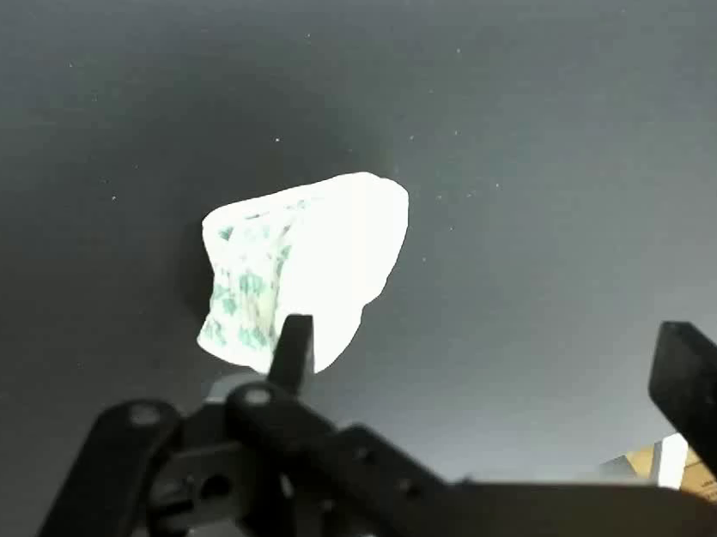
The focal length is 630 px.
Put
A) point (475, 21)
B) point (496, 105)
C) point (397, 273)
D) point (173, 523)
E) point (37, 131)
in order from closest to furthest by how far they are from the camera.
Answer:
point (173, 523)
point (37, 131)
point (475, 21)
point (496, 105)
point (397, 273)

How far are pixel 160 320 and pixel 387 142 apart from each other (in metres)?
0.226

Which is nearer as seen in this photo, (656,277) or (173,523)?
(173,523)

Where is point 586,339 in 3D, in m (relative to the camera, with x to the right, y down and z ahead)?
(0.228, 0.071, 0.626)

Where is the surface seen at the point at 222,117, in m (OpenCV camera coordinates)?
(-0.093, -0.104, 0.435)

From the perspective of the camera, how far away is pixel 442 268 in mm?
541

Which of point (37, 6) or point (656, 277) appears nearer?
point (37, 6)

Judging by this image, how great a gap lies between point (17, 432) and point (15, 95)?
279 mm

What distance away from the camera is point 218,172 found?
454mm

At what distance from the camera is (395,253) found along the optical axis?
19.92 inches

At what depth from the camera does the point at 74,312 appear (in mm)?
481

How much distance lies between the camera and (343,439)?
96mm

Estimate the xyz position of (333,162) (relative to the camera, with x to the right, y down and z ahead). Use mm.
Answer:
(-18, -79, 470)

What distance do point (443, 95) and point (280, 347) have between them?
0.368 meters

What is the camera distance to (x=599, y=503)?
9.2cm

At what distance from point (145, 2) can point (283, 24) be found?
0.086 metres

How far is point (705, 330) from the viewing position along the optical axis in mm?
664

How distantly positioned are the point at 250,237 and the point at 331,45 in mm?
143

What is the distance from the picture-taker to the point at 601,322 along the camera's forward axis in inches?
24.43

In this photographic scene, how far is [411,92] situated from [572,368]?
34.6 cm

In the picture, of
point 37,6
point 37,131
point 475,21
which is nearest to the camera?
point 37,6

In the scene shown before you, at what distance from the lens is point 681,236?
1.937ft

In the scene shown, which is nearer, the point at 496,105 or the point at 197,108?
the point at 197,108
